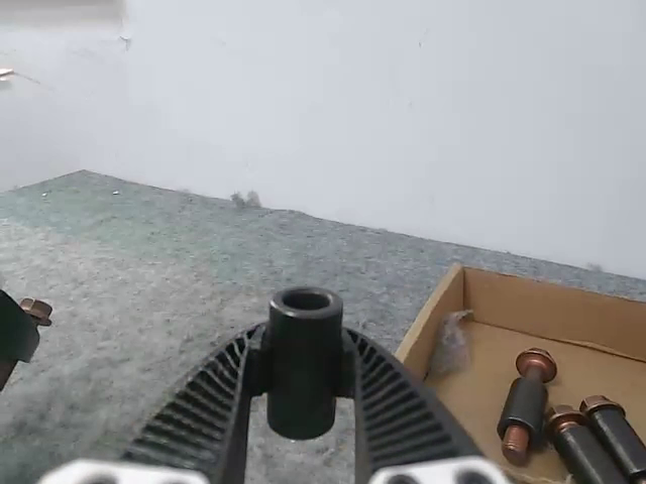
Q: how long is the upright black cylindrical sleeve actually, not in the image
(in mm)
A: 40 millimeters
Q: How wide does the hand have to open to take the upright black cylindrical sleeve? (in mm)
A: 20 millimeters
